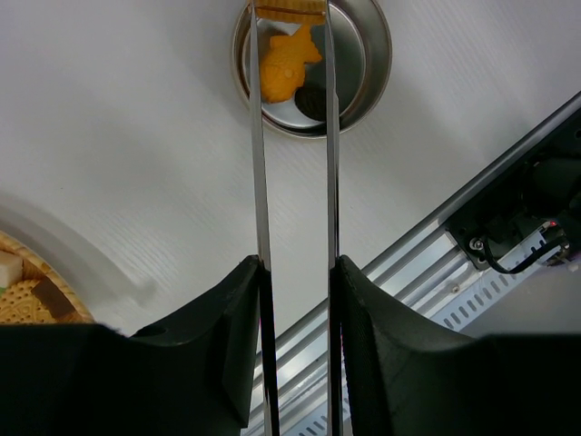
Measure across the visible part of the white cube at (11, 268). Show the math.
Actual size ≈ 2.6 cm
Edge pixels: (11, 253), (11, 284)
Size in pixels = 284 − 253 = 31 px
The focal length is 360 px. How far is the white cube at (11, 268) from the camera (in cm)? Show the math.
Distance = focal length × actual size ÷ size in pixels = 360 × 2.6 ÷ 31 = 30.2 cm
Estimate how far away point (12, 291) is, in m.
0.29
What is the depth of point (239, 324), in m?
0.10
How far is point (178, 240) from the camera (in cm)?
32.3
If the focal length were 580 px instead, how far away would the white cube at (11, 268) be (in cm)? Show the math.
Distance = focal length × actual size ÷ size in pixels = 580 × 2.6 ÷ 31 = 48.6 cm
